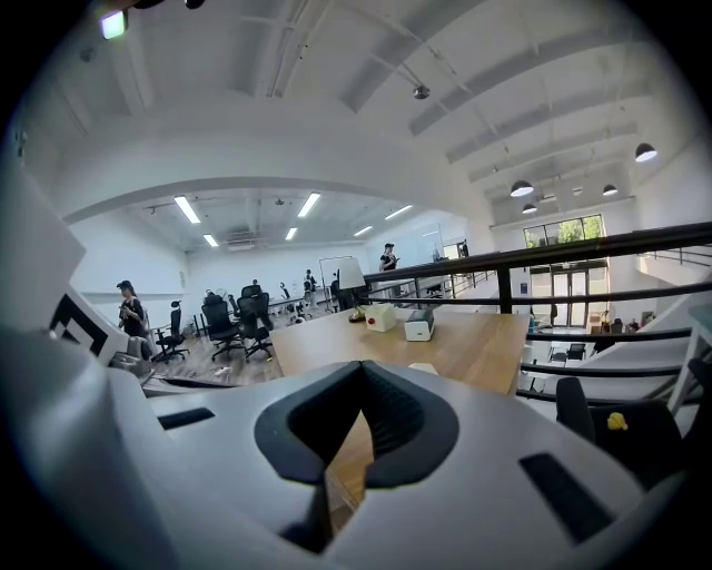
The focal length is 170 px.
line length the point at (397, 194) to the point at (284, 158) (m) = 1.69
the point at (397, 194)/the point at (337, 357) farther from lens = point at (397, 194)
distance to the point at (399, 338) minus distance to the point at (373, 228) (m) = -4.88
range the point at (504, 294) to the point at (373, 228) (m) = 5.19
